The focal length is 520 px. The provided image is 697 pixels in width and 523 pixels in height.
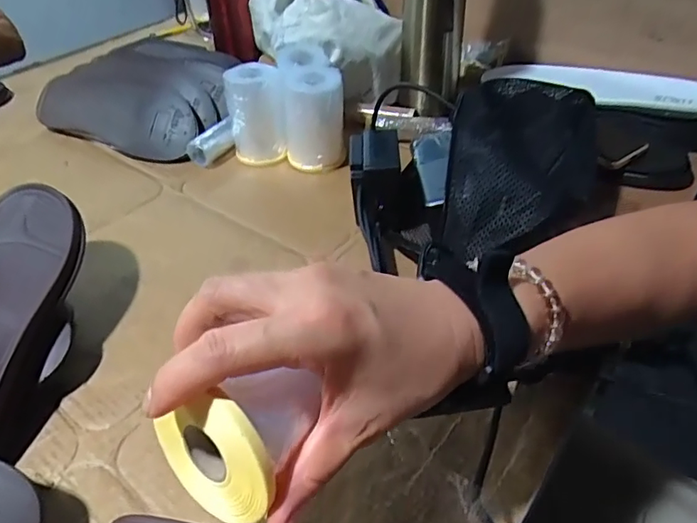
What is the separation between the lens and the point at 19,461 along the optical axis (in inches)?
14.42

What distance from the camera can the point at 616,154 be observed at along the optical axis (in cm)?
56.6

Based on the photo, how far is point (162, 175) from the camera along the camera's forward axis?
0.64 meters

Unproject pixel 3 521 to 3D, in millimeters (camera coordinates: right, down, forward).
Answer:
(-193, 145, 295)

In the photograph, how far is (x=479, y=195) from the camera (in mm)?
437

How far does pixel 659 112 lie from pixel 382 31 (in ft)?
1.15

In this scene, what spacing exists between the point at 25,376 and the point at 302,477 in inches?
10.88

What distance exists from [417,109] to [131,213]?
0.38m

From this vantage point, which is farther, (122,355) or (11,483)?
(122,355)

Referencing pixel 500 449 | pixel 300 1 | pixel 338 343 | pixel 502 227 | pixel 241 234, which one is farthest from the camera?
pixel 300 1

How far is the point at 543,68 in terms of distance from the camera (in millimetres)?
708

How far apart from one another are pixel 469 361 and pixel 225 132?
519 millimetres

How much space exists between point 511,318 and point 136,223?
456mm

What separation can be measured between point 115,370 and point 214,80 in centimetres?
42.6

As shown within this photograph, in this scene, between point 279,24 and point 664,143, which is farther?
point 279,24

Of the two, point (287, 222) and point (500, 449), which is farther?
point (287, 222)

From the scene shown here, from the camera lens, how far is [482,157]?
0.45 meters

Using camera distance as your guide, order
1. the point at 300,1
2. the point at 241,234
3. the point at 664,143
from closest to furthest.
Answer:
the point at 241,234, the point at 664,143, the point at 300,1

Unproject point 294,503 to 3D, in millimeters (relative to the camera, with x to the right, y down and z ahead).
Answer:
(-23, 100, 219)

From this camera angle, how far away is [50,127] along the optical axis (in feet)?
2.40

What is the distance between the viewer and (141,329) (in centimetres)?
44.7

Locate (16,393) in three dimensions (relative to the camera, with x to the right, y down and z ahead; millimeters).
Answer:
(-241, 95, 382)

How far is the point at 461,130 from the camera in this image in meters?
0.45
